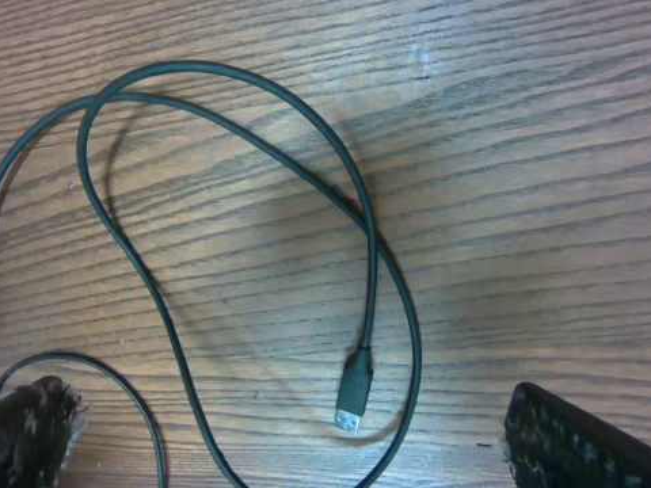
Compared with the fingertips, the small plug near <356, 385> sits off to the side by 2.9 cm to the right.
